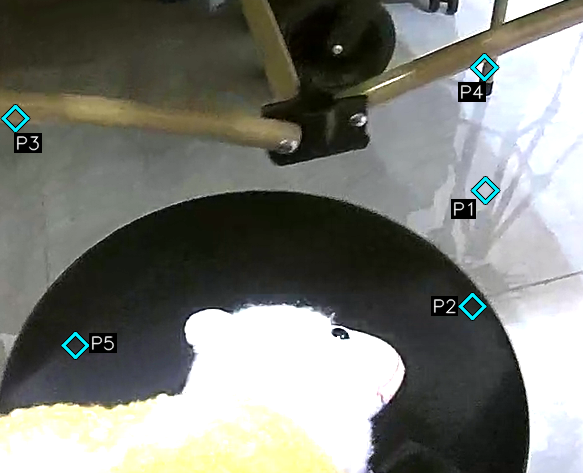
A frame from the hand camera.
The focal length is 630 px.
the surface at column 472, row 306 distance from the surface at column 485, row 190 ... 48.8 cm.
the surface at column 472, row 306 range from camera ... 27.2 cm.
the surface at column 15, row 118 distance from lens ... 22.5 cm.
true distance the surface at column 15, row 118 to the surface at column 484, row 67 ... 74.9 cm.
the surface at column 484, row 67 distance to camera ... 83.8 cm.
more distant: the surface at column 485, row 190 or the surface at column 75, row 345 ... The surface at column 485, row 190.
